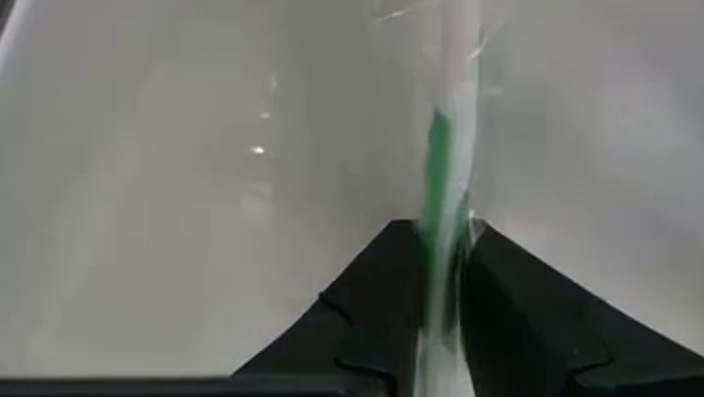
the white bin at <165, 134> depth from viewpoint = 112 mm
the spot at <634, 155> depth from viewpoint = 116 mm
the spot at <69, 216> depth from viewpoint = 118 mm
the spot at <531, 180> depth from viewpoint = 117 mm
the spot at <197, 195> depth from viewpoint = 114 mm
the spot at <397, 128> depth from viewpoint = 111 mm
